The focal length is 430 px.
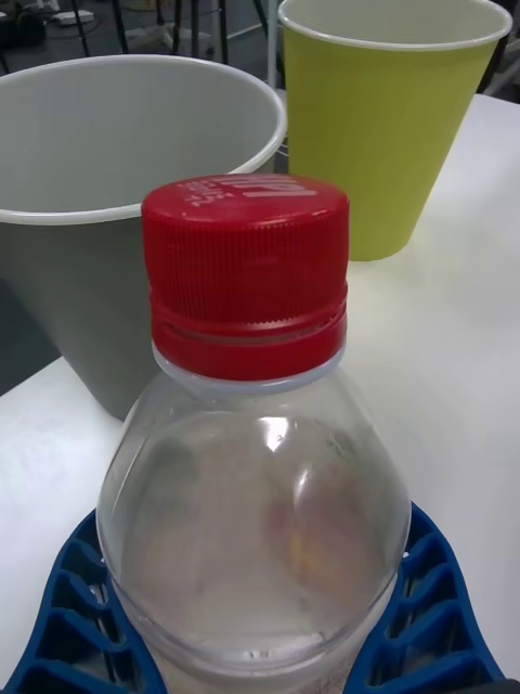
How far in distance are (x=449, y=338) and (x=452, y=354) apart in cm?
2.0

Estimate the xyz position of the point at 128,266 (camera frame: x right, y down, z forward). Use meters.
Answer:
(-0.065, -0.041, 0.212)

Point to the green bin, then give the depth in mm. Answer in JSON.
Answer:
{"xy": [369, 142], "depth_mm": 395}

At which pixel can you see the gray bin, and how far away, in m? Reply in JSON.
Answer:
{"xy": [65, 270], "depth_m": 0.213}

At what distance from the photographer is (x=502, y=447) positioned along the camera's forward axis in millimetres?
359

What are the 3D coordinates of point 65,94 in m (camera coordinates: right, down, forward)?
(-0.141, -0.186, 0.308)

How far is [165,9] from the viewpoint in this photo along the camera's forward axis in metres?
2.81

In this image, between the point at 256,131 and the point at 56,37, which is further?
the point at 56,37

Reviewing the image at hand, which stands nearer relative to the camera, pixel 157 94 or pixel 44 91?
pixel 44 91

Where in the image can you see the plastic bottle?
(255, 509)

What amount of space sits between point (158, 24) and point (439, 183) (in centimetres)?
303.4

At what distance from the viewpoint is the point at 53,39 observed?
3.19 meters

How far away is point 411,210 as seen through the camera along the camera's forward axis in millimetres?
478

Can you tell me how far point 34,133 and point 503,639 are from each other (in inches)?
18.48

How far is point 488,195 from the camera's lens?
0.61 metres

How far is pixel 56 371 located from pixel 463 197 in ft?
1.90

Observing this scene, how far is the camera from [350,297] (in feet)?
1.57

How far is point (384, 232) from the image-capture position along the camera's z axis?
488mm

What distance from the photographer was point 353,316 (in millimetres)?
460

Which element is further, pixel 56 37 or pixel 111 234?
pixel 56 37
